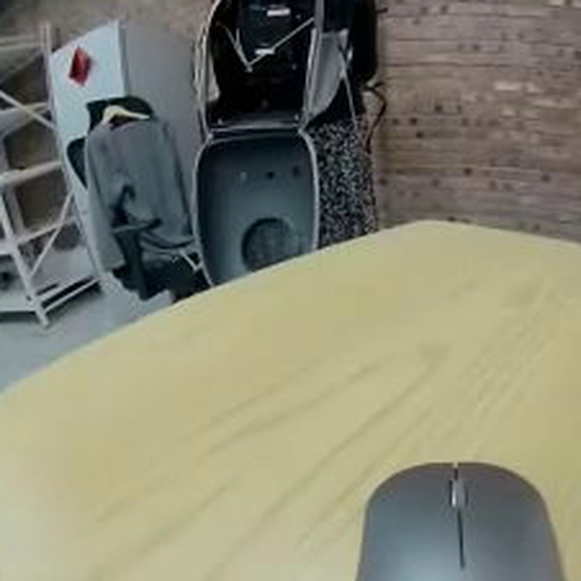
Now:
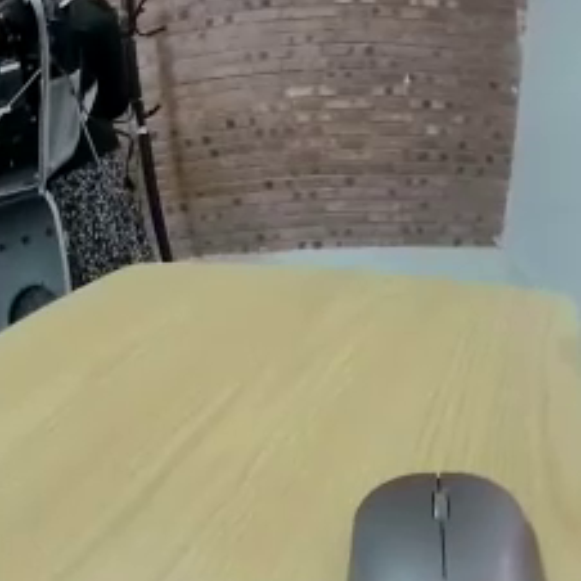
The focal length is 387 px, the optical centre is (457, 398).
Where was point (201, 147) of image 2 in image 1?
[407, 127]
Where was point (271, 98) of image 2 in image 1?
[479, 89]
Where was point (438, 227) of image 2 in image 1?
out of view
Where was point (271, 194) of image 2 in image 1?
[468, 180]
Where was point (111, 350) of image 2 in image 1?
[507, 285]
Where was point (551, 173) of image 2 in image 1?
out of view
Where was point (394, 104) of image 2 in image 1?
out of view
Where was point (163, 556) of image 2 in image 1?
out of view
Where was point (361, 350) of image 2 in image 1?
out of view
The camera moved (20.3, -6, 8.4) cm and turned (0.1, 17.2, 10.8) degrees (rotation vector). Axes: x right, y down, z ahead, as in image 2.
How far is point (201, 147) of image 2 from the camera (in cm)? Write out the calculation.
Match in image 1: (407, 127)
Lens distortion: too large to triangulate
Depth by eye ≈ 137.3 cm
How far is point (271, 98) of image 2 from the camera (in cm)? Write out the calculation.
Match in image 1: (479, 89)
Lens distortion: too large to triangulate
Depth by eye ≈ 134.3 cm
